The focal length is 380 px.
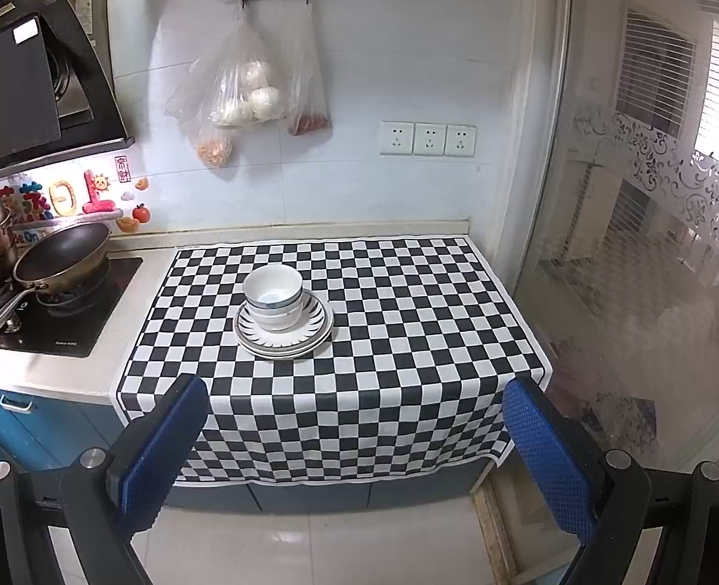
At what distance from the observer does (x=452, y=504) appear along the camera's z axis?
1.232 metres

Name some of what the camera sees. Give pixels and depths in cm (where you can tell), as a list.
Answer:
- black-and-white checkered cloth (419, 334): 82.4 cm
- glass sliding door (695, 223)

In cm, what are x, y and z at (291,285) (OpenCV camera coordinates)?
(-13.6, -1.4, 76.0)

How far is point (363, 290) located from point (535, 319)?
0.502 metres

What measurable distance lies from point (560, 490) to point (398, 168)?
1034 millimetres

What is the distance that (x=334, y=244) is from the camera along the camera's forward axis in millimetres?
1102

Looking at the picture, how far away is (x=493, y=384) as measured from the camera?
0.726 meters

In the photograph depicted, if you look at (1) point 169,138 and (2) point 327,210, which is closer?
(1) point 169,138

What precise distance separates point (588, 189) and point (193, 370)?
0.930 metres

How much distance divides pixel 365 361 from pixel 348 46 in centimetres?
75.0

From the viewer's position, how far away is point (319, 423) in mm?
715

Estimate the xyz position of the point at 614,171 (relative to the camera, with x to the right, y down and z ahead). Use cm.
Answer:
(51.9, -23.7, 61.4)

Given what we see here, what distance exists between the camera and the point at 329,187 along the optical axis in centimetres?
104.6

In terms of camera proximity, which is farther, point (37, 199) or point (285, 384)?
point (37, 199)

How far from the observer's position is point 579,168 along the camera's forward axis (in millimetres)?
727

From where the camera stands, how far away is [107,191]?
3.129ft

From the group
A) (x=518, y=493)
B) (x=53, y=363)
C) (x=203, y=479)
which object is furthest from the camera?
(x=518, y=493)

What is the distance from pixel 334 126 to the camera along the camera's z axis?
93.6 cm
